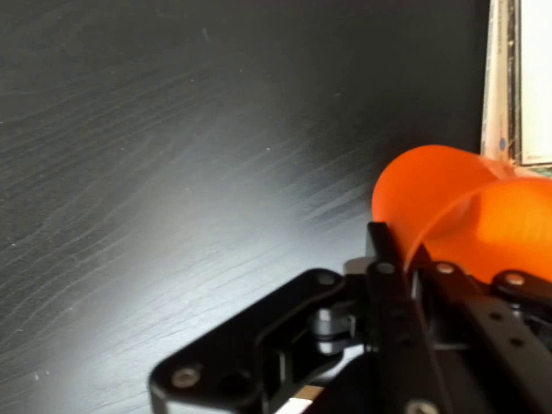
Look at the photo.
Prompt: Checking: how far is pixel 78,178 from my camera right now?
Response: 24.6 centimetres.

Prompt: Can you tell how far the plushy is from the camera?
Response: Plushy not visible.

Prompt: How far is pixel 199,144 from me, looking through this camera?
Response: 23.3 centimetres.

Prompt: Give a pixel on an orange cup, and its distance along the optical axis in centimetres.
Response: 506,227, 19.5 centimetres

